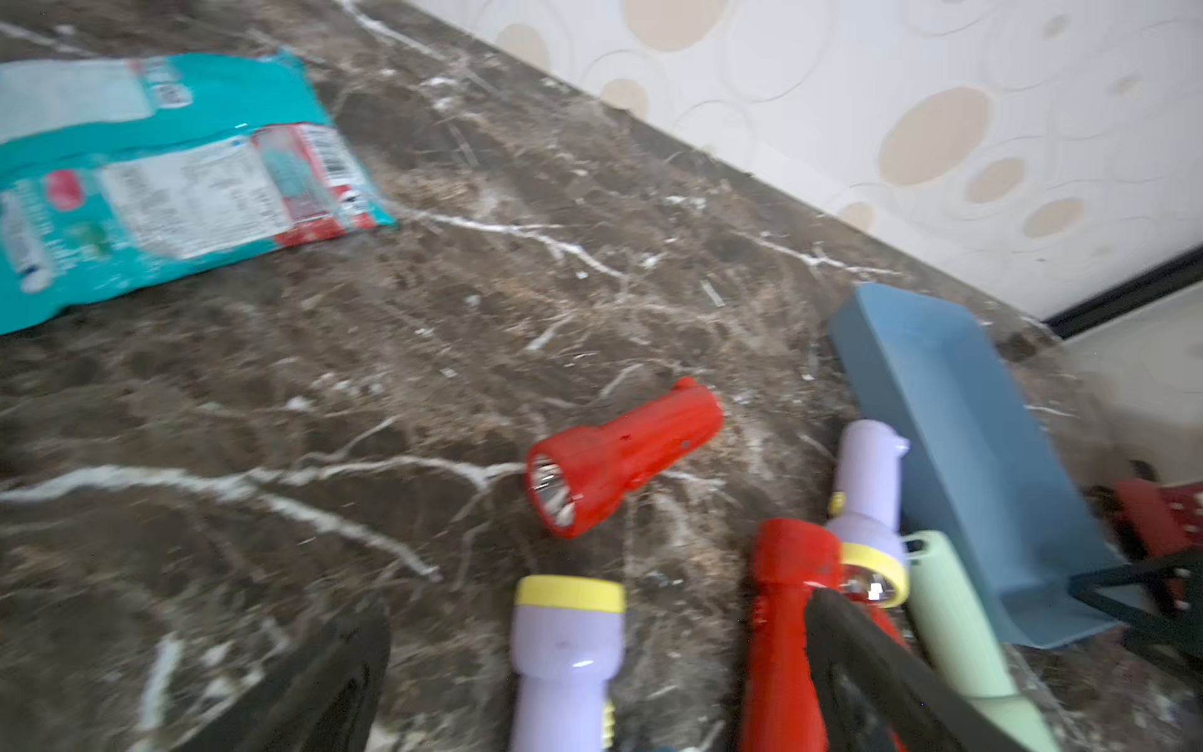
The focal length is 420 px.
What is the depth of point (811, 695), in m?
0.20
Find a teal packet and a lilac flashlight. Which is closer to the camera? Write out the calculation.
Teal packet: pixel (177, 165), depth: about 19.9 cm
Lilac flashlight: pixel (862, 523), depth: about 25.6 cm
Compare the depths: 19.9 < 25.6
Closer: teal packet
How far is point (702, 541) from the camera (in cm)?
25.0
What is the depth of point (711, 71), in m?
0.44
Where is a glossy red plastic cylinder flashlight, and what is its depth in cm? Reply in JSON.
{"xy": [796, 559], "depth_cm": 22.5}
